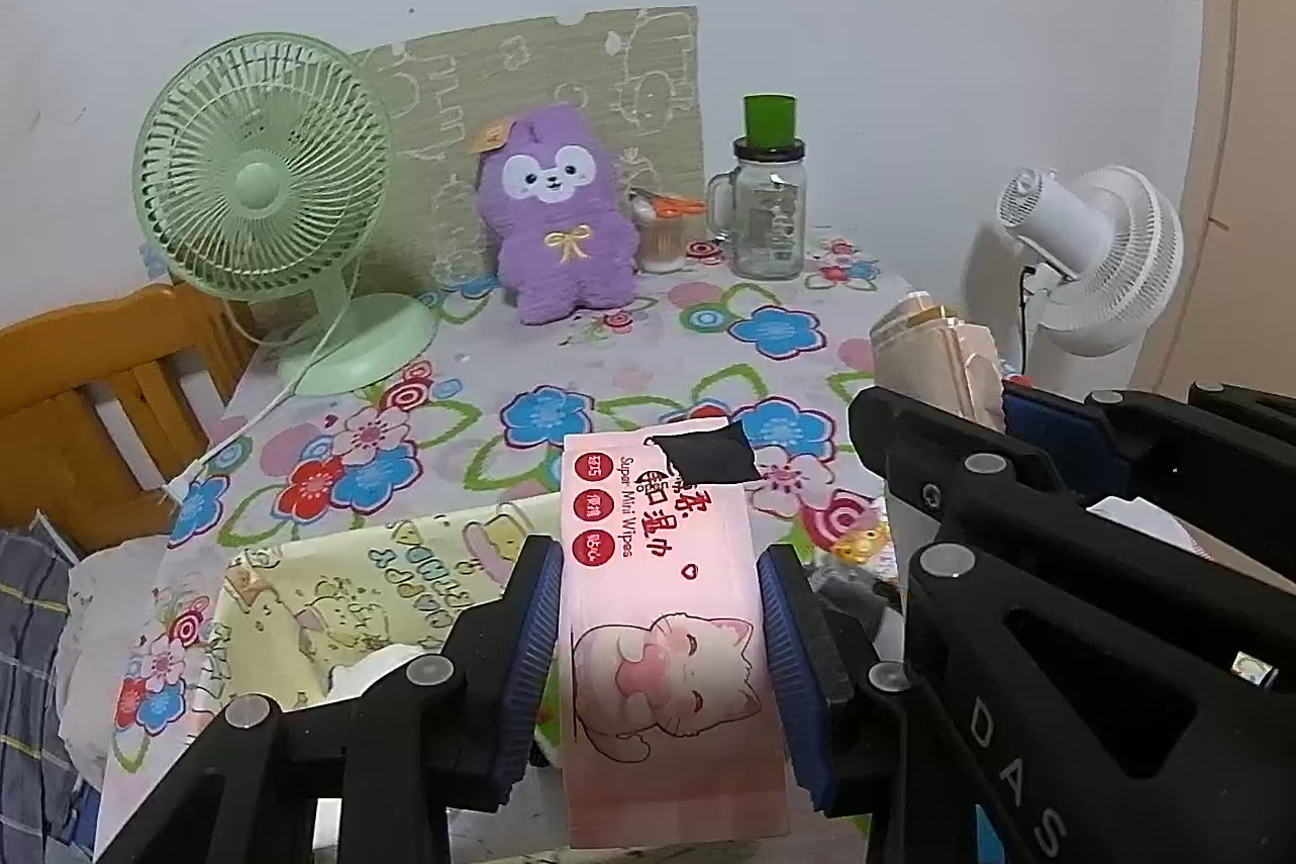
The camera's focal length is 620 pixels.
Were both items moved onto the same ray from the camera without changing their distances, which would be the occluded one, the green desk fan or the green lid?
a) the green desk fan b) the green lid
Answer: b
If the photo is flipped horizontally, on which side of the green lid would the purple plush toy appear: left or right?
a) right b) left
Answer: a
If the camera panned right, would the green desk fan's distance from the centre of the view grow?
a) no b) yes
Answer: b
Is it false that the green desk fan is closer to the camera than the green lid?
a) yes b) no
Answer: b
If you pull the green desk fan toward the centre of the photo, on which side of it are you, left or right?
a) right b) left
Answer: a
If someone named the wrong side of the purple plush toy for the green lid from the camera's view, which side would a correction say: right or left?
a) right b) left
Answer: a
